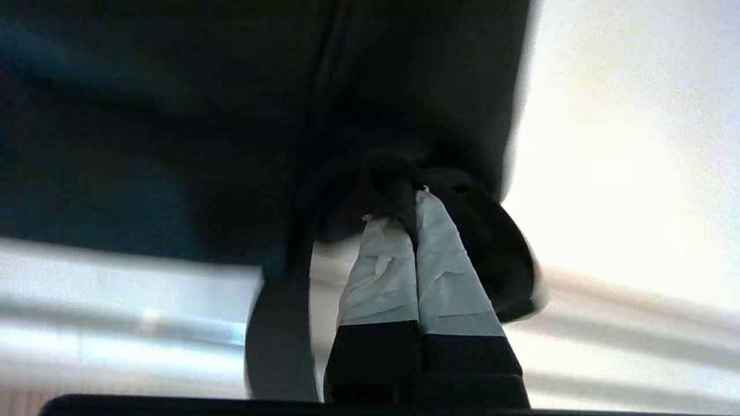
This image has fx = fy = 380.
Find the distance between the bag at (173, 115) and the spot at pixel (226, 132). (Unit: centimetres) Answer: 2.2
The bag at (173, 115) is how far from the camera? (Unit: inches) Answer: 6.4
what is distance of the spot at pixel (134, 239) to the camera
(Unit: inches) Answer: 6.6
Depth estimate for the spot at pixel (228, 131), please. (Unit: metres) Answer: 0.170
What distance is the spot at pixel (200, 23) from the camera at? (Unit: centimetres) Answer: 16.0
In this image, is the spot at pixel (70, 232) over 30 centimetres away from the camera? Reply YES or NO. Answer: NO
